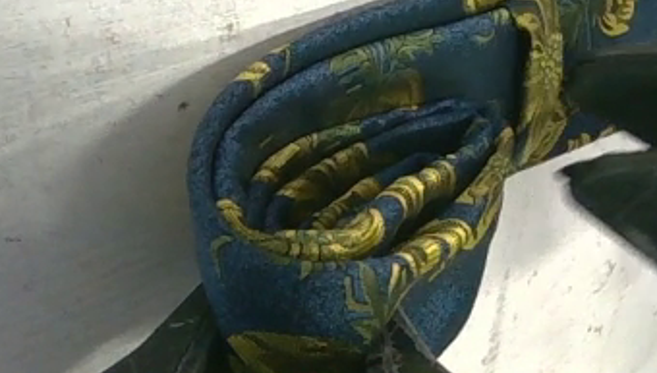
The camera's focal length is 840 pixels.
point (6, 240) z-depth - 5.0 in
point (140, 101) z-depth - 5.4 in
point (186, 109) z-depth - 5.7 in
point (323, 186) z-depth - 5.9 in
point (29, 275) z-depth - 5.2 in
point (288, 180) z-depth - 5.9 in
